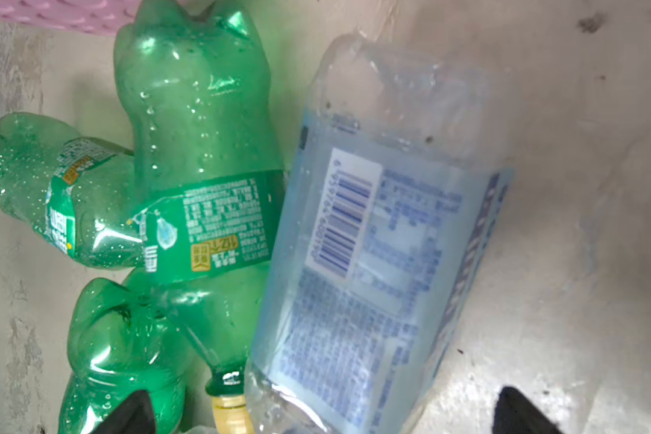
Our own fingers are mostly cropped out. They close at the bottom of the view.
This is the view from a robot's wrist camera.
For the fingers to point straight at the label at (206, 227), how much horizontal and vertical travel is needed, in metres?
0.039m left, then 0.011m up
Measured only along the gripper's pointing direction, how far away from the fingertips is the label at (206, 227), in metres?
0.061m
